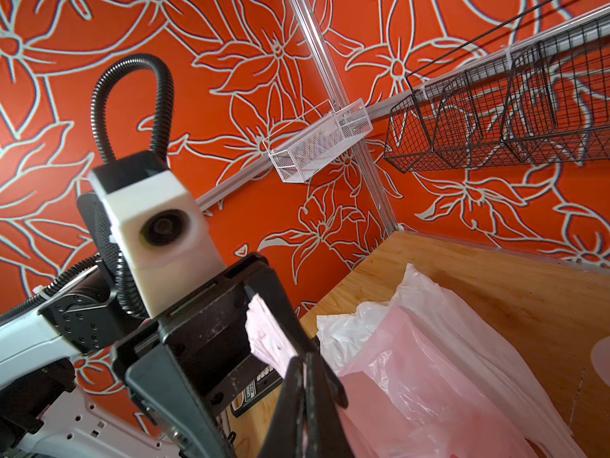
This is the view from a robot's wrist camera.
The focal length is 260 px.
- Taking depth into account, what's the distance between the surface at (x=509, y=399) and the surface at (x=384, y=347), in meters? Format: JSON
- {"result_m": 0.185}
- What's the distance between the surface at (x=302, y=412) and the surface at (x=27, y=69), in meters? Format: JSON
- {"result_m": 0.761}
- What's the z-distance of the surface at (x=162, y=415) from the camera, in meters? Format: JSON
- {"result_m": 0.131}
